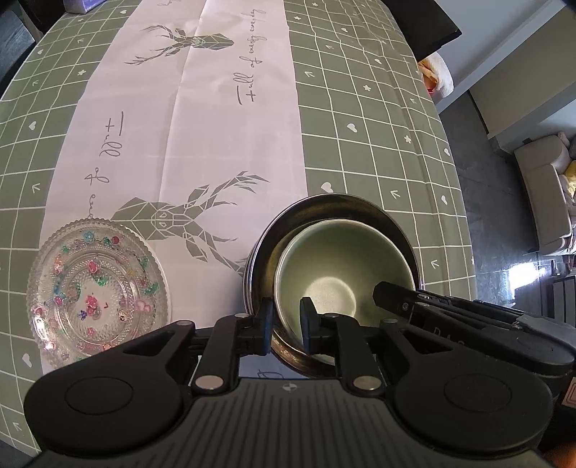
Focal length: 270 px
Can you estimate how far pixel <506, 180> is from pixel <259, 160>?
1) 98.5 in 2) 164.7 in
1)
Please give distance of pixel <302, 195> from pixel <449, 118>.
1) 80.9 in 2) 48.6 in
1)
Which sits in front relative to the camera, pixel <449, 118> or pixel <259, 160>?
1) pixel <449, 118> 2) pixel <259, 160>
2)
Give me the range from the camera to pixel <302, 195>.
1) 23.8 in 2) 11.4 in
2)
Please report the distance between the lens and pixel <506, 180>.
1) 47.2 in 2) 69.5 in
2)
